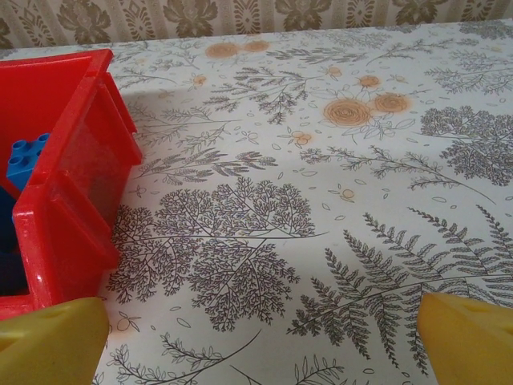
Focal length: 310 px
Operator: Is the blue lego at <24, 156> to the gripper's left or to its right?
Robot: left
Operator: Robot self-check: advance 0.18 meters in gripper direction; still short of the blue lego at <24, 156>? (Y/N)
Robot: N
